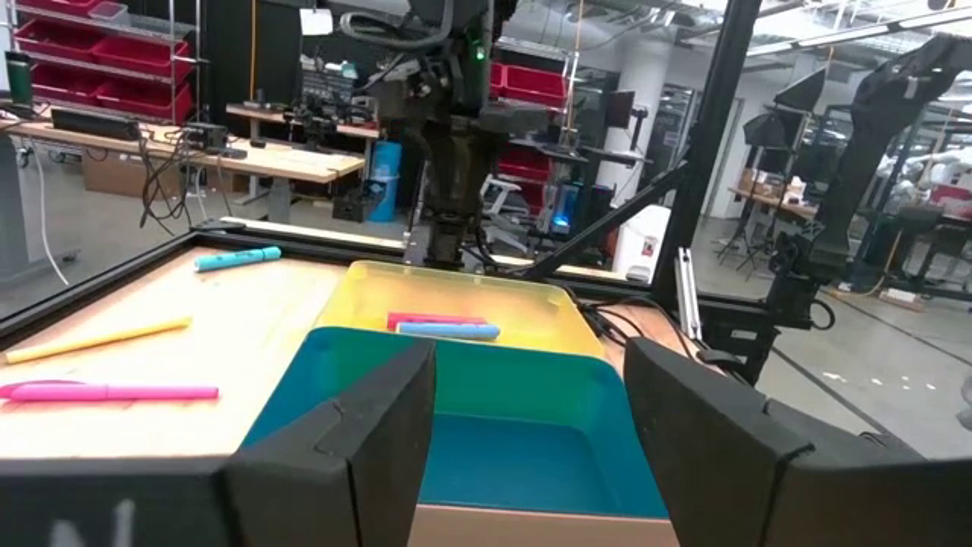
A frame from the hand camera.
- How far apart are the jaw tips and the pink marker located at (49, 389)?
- 42.3 centimeters.
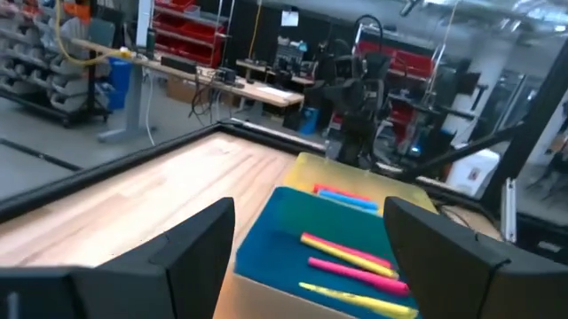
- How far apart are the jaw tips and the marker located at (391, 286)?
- 31.4 centimeters.
